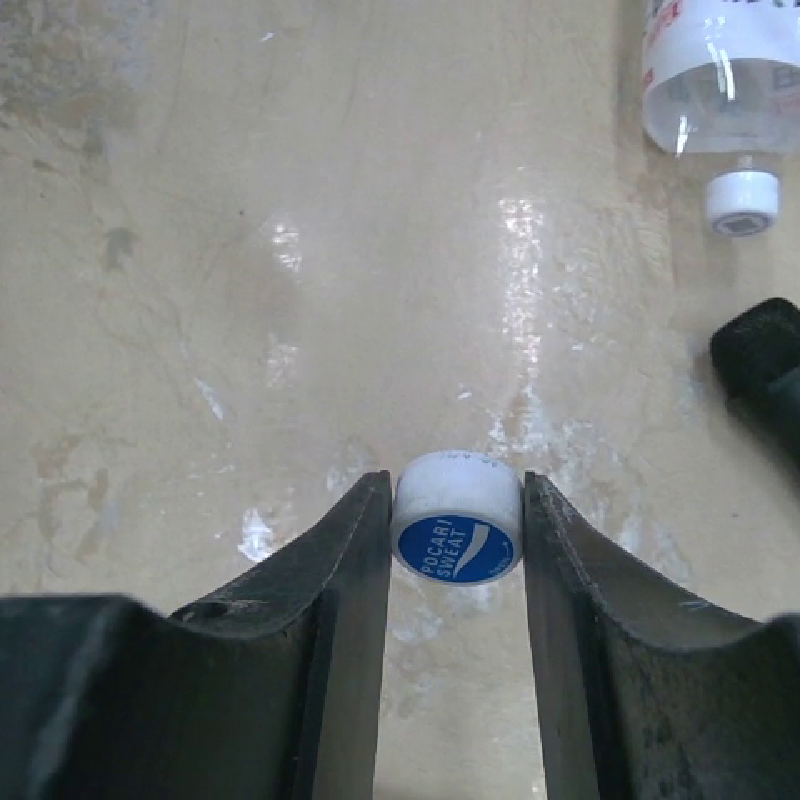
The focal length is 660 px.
Do you know how wide the white cap located at (742, 204) is?
Answer:
2.9 centimeters
From this vantage point, how far off is the black microphone?
Answer:
26.8 centimeters
